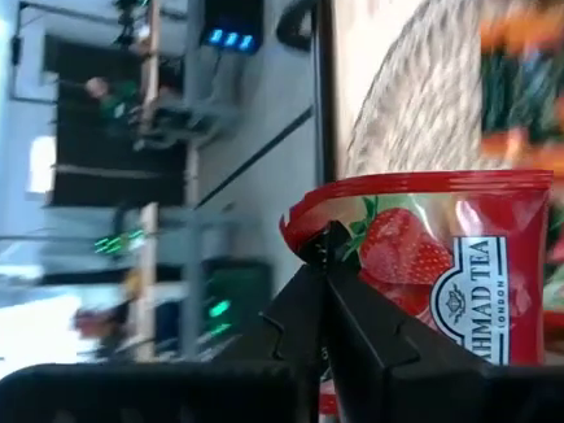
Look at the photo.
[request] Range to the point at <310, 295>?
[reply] Maybe 8.4 cm.
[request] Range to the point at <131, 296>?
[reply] Maybe 270.0 cm.
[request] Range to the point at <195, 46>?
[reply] Maybe 325.5 cm.
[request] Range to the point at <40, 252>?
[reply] Maybe 331.5 cm.
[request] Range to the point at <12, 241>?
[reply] Maybe 326.8 cm.
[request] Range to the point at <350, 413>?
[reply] Maybe 7.9 cm.
